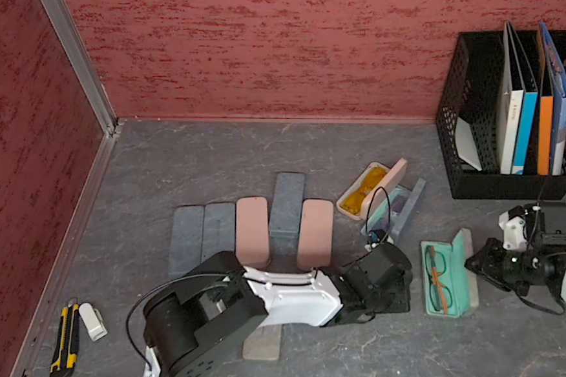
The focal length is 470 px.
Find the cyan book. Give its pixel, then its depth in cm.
(525, 144), 96.8 cm
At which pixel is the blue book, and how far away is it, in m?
(561, 104), 0.867 m
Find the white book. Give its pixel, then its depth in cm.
(510, 109), 90.1 cm
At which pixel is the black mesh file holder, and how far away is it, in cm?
(467, 122), 121.8 cm
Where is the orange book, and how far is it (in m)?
(545, 108), 0.887 m
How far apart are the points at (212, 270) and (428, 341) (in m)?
0.52
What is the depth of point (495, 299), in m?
0.93
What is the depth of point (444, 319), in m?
0.91
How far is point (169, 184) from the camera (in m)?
1.10
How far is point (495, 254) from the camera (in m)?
0.80
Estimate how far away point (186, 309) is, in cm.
51.5
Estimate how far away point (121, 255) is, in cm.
98.5
